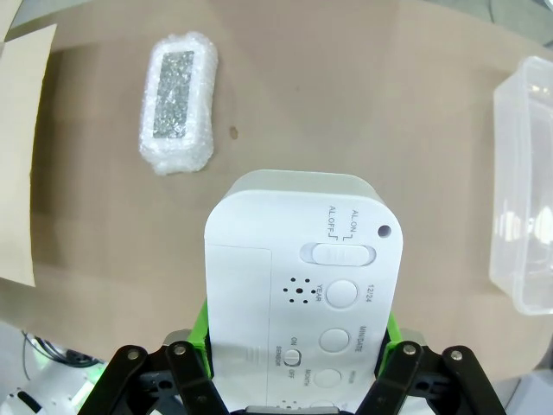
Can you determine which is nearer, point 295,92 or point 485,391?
point 485,391

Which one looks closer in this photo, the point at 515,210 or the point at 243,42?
the point at 515,210

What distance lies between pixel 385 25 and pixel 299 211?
410mm

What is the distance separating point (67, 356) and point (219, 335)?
2.270 ft

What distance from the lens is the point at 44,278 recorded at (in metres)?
0.41

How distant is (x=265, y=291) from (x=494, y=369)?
536 mm

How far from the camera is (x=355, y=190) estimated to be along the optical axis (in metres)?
0.10

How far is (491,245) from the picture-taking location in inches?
15.12

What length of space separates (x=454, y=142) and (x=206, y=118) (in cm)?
32.8

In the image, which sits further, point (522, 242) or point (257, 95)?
point (257, 95)

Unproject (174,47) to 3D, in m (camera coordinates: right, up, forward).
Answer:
(-0.123, 0.203, 0.329)

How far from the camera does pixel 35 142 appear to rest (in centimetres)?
39.6

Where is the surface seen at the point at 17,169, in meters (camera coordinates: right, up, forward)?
(-0.322, 0.056, 0.291)

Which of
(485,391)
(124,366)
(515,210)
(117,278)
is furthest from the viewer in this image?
(117,278)

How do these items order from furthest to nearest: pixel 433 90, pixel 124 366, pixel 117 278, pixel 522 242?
pixel 117 278 → pixel 433 90 → pixel 522 242 → pixel 124 366

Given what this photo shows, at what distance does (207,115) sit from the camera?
1.159 ft

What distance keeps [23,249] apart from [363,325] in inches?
15.66

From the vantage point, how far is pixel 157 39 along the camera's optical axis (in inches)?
14.92

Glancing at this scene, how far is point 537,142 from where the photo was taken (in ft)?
1.21

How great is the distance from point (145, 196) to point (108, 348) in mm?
254

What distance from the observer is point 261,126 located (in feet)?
1.26

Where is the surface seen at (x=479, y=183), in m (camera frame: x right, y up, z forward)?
(0.286, 0.044, 0.379)

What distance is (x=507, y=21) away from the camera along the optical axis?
0.36 meters
